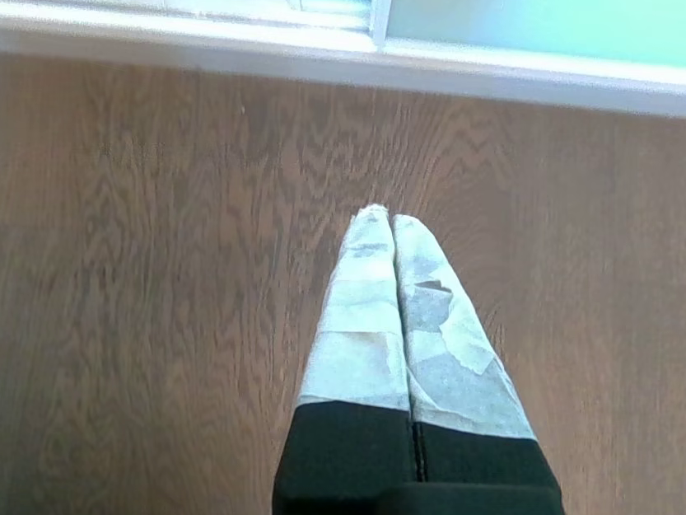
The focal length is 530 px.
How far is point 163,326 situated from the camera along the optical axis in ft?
2.096

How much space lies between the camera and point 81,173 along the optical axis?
0.663m

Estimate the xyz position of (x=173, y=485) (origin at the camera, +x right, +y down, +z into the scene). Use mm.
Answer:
(-199, 267, 613)

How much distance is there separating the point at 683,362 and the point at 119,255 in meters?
0.721

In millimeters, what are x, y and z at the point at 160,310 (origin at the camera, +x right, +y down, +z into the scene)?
(-224, 64, 642)

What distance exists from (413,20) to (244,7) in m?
0.205

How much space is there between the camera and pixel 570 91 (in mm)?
673

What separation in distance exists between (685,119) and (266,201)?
1.879 feet

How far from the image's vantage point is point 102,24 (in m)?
0.616

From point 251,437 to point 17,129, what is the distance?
489 millimetres

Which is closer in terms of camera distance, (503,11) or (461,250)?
(503,11)

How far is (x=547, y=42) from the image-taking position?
58.8cm

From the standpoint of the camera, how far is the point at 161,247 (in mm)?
653

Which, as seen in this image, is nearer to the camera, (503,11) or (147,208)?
(503,11)

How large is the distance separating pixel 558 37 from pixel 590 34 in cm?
3.1

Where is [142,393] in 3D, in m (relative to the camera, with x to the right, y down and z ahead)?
(-0.240, 0.162, 0.626)

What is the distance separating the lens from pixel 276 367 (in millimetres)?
639

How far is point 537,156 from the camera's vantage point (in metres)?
0.693

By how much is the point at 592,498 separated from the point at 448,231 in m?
0.368

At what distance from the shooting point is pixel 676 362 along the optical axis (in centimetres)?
66.6
